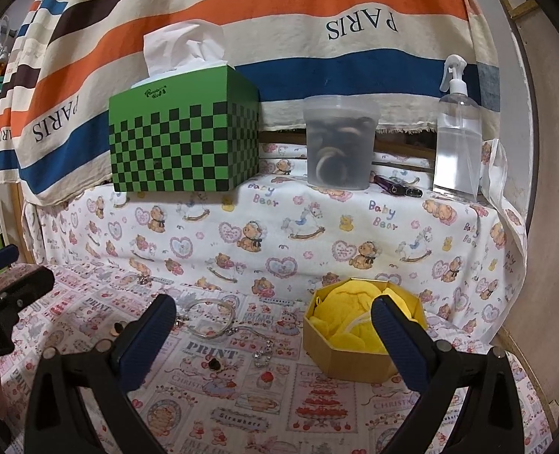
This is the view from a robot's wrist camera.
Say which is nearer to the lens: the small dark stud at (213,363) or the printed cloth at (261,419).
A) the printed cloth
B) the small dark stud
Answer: A)
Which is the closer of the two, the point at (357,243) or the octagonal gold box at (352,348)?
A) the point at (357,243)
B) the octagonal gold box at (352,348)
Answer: B)
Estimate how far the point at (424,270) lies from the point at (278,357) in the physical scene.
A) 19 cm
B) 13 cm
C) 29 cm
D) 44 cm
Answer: A)
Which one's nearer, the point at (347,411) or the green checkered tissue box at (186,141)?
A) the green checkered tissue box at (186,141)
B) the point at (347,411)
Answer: B)
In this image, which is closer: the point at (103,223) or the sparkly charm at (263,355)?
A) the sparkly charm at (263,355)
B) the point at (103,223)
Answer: A)
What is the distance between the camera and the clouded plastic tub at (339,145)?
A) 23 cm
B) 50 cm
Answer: A)
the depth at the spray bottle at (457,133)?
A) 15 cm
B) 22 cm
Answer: B)
